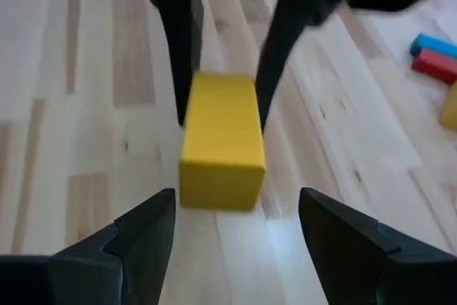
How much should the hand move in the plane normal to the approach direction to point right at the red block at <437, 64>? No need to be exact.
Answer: The in-plane displacement between the gripper axis and the red block at <437, 64> amounts to 10 inches right and 2 inches up.
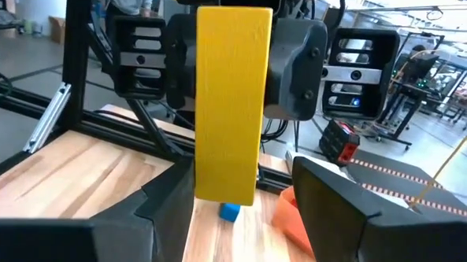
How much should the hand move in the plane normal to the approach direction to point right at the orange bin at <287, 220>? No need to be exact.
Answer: The in-plane displacement between the gripper axis and the orange bin amounts to 5 inches right and 11 inches down.
